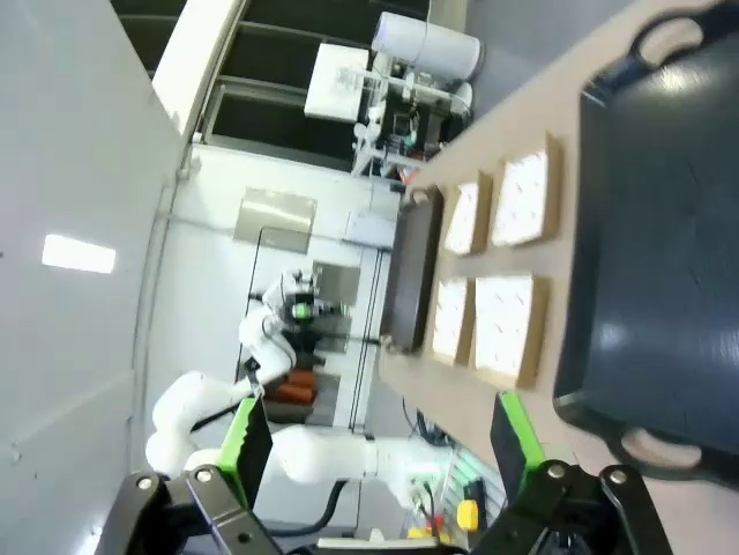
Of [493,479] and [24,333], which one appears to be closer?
[493,479]

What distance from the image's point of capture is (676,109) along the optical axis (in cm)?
29.3

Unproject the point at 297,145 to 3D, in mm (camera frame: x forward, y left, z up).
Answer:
(4831, 886, 1725)

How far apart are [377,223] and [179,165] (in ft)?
7.92

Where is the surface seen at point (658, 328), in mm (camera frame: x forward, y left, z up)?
(300, -249, -36)

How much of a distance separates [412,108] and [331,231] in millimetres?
1886

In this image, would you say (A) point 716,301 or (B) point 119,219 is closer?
(A) point 716,301

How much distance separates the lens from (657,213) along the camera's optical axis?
1.037 feet

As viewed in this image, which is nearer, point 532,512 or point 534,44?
point 532,512

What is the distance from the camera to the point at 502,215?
0.61 m

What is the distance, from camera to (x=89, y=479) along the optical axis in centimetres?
281.3

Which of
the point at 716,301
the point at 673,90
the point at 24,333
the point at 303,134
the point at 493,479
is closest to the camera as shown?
the point at 716,301

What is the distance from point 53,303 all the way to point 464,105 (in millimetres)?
3333

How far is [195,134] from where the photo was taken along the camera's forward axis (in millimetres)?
4503

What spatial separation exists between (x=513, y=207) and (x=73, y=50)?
8.843ft

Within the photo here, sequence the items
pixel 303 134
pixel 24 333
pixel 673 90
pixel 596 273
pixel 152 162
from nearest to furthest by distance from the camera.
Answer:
pixel 673 90
pixel 596 273
pixel 24 333
pixel 152 162
pixel 303 134

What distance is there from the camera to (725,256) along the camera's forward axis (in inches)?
9.36

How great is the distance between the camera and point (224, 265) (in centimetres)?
441.9

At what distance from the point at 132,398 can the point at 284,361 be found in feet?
12.35

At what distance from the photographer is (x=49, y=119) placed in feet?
5.89

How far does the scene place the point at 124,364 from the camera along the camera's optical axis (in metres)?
3.63

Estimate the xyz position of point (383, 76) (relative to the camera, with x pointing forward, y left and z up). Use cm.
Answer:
(295.3, -10.5, 162.3)

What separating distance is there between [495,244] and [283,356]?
2.110 feet
